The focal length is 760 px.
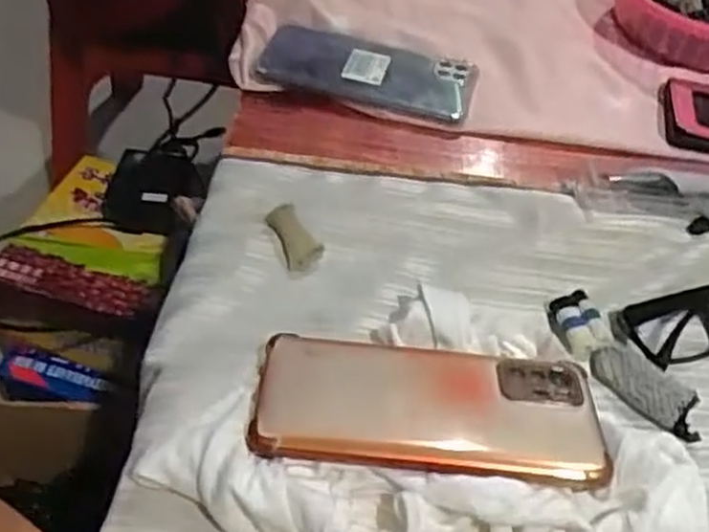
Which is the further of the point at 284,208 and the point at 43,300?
the point at 43,300

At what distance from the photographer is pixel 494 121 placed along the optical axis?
0.549m

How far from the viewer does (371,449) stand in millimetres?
339

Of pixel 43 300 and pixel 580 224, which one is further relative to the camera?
pixel 43 300

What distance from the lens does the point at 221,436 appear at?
34.0 cm

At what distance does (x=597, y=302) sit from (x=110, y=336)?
1.572ft

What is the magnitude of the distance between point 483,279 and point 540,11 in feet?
1.062

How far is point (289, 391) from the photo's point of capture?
1.174 feet

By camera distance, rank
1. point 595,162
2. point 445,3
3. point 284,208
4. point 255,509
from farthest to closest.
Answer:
point 445,3 → point 595,162 → point 284,208 → point 255,509

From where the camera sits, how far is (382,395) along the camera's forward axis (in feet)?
1.186

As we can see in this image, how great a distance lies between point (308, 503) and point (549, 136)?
1.155ft

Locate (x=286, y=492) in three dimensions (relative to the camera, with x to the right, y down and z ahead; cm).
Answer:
(-2.8, 9.3, 31.4)

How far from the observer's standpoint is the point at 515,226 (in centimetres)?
47.8

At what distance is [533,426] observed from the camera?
349mm

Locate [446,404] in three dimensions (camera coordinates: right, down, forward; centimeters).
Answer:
(4.3, 6.5, 35.8)

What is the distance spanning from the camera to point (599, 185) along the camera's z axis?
51.2 cm

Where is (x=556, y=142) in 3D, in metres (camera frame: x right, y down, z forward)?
(0.145, -0.089, 0.547)

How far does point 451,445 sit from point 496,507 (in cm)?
3.4

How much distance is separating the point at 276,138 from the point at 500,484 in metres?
0.299

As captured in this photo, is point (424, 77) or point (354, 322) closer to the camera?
point (354, 322)

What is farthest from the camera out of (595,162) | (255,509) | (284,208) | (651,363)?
(595,162)

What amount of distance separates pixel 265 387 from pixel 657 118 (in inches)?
15.58

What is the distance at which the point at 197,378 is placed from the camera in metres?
0.378
